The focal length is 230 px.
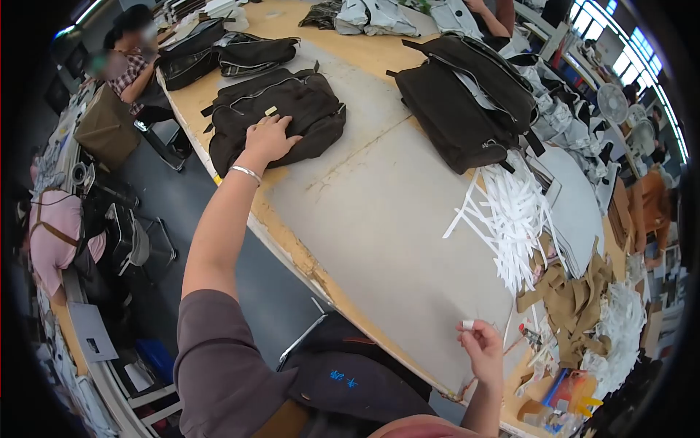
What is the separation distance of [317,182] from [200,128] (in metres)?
0.39

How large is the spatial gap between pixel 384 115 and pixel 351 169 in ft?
0.57

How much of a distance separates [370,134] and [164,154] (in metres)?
1.55

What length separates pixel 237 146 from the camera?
392 mm

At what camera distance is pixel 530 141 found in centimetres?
31.2

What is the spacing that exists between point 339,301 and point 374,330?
7.8cm

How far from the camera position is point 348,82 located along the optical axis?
0.53 m

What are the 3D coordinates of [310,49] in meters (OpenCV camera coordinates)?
(-0.141, -0.559, 0.602)

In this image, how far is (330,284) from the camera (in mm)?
375

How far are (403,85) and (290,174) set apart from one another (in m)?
0.31

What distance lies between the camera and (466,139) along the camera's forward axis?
370 millimetres

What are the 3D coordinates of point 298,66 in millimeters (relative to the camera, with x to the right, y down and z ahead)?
(-160, -439, 549)

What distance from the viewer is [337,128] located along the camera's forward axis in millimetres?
423

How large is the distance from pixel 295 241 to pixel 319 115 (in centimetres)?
26.0

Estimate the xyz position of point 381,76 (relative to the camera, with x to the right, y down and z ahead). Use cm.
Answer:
(8.3, -39.2, 54.8)

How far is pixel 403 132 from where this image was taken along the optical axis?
49.2cm

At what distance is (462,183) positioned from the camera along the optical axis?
1.517 ft

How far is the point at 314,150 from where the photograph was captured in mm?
437
